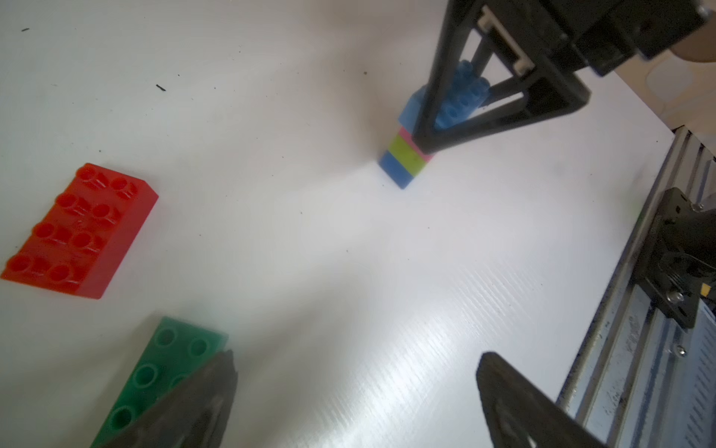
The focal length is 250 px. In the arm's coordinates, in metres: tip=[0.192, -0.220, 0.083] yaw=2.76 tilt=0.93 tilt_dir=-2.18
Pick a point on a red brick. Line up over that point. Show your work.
Red brick: at (77, 229)
Spot straight below the gripper: (323, 356)
Error right in the picture ≈ -0.136 m
Error up in the picture ≈ 0.059 m
Picture right, in the arm's axes = (cos(yaw), sin(yaw)) = (cos(2.76), sin(2.76)) = (-0.928, 0.372)
Picture up, in the arm's axes = (-sin(yaw), cos(yaw)) = (-0.372, -0.928)
Move = error right × picture right + error up × picture up = -0.136 × (-0.928, 0.372) + 0.059 × (-0.372, -0.928) = (0.104, -0.105) m
New position = tip + move = (0.192, -0.220) + (0.104, -0.105) = (0.296, -0.325) m
Length of the move = √(0.104² + (-0.105)²) = 0.148 m
Already lined up (within 0.02 m)? 0.148 ≥ 0.02, so no
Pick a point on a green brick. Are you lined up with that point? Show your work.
Green brick: at (162, 369)
Spot straight below the gripper: (323, 356)
Error right in the picture ≈ -0.081 m
Error up in the picture ≈ -0.002 m
Picture right, in the arm's axes = (cos(yaw), sin(yaw)) = (cos(2.76), sin(2.76)) = (-0.928, 0.372)
Picture up, in the arm's axes = (-sin(yaw), cos(yaw)) = (-0.372, -0.928)
Move = error right × picture right + error up × picture up = -0.081 × (-0.928, 0.372) + (-0.002) × (-0.372, -0.928) = (0.076, -0.028) m
New position = tip + move = (0.192, -0.220) + (0.076, -0.028) = (0.268, -0.248) m
Length of the move = √(0.076² + (-0.028)²) = 0.081 m
Lined up (within 0.02 m)? 0.081 ≥ 0.02, so no
